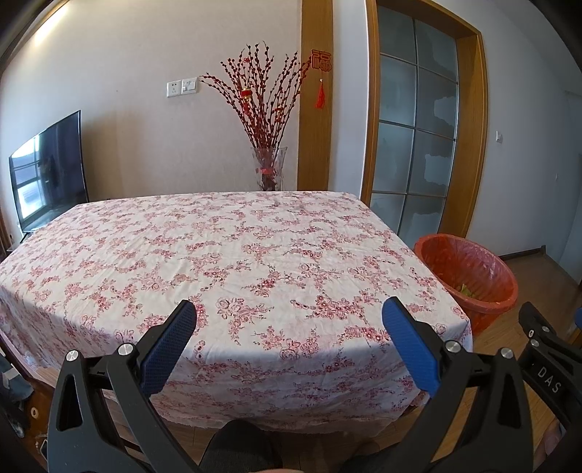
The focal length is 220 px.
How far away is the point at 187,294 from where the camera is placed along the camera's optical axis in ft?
0.918

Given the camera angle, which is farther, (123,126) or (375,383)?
(123,126)

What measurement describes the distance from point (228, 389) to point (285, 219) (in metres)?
0.380

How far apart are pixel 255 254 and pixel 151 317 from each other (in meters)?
0.203

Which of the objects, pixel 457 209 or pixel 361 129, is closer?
pixel 361 129

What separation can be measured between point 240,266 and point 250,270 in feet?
0.066

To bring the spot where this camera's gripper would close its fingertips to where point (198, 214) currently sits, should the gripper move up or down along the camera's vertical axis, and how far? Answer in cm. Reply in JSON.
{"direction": "up", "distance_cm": 9.1}

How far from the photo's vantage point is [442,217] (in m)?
1.647

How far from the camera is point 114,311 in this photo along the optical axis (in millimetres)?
224

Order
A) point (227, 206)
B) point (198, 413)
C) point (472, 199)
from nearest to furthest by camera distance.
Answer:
point (198, 413) < point (227, 206) < point (472, 199)

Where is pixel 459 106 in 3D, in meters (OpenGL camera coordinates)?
(1.371, 1.053, -1.194)

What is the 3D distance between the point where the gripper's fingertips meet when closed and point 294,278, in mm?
198

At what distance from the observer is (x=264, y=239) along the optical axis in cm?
43.1

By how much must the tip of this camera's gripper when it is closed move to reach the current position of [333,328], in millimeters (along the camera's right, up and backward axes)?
(50, -72, -110)

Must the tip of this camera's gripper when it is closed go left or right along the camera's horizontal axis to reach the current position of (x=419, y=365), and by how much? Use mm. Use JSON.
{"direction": "right", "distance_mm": 52}

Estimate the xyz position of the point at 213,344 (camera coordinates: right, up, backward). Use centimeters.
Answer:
(-8.2, -11.6, -21.1)

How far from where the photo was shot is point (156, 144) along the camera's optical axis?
0.971 meters

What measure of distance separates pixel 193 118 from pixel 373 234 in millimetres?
1008

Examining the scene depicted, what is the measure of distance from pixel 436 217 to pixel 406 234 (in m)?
0.345

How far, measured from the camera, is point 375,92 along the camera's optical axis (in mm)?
928

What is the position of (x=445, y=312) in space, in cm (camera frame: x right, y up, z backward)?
(22.1, -10.9, -25.0)

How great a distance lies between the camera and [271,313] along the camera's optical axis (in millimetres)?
262

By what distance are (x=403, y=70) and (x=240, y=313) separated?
174.4 centimetres

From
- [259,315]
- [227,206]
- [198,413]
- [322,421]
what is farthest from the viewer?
[227,206]

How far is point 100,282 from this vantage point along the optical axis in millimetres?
268

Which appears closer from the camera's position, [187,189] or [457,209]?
[187,189]

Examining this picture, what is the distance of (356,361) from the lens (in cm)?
22.1
